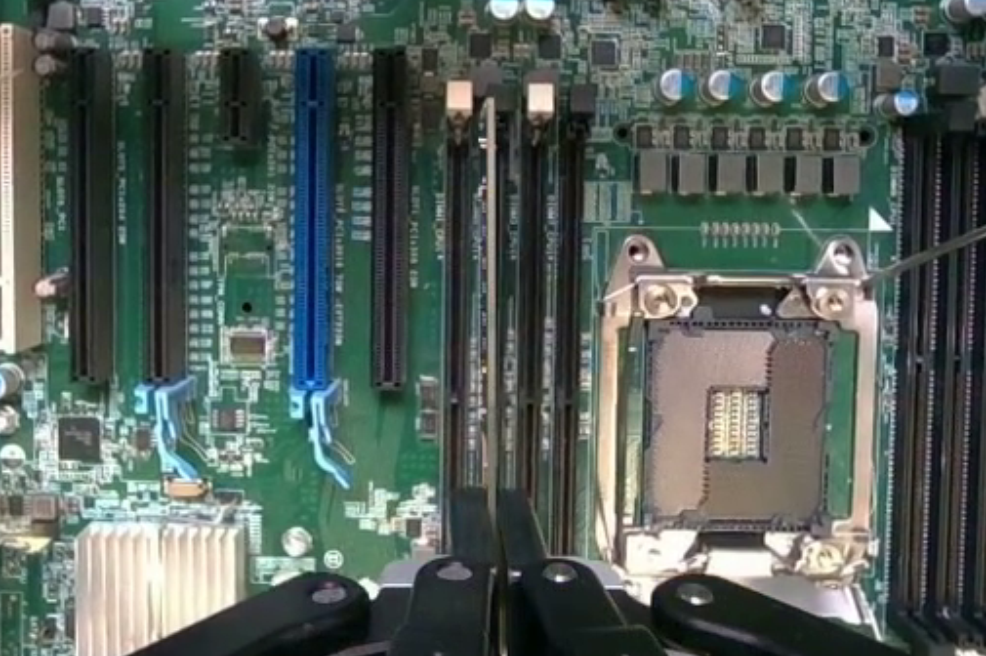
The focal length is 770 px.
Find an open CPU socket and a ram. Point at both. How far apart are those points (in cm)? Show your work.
Open CPU socket: pixel (735, 422), depth: about 21.1 cm
Ram: pixel (493, 254), depth: about 20.6 cm
Offset in the image plane: about 8.2 cm
Depth offset = 21.1 - 20.6 = 0.5 cm
Distance = sqrt(offset in the image plane^2 + depth offset^2) = sqrt(8.2^2 + 0.5^2) = 8.2 cm
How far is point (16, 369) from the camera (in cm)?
21.4
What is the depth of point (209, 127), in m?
0.212
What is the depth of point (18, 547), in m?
0.216
